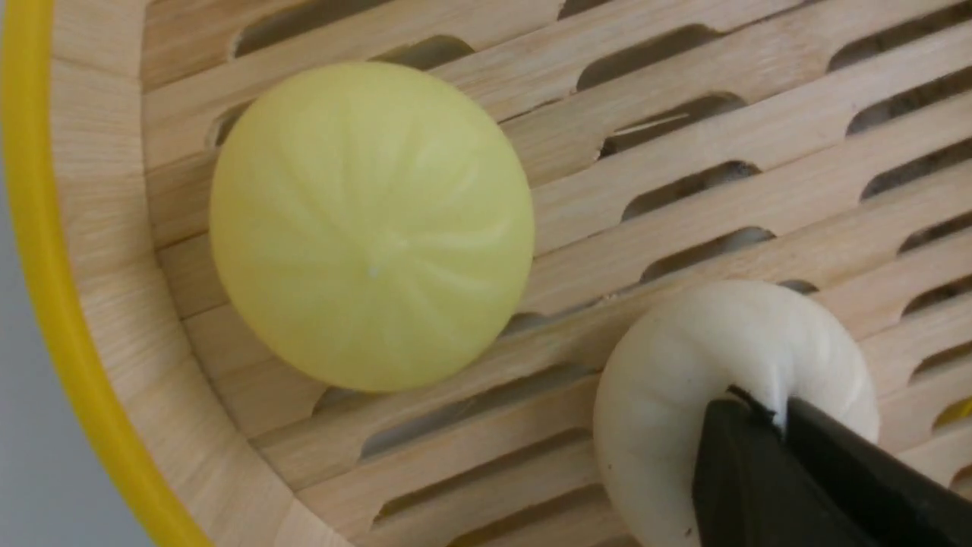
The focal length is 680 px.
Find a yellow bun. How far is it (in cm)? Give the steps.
Pixel: (371, 223)
Opposite edges: (209, 203), (533, 249)
Size in the image = √((533 - 209)² + (249 - 203)²) = 327 px
Actual size ≈ 5.1 cm
Distance from the camera = focal length · actual size / size in the image = 680 · 5.1 / 327 = 10.6 cm
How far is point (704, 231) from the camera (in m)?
0.141
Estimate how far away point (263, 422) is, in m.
0.140
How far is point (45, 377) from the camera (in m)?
0.154
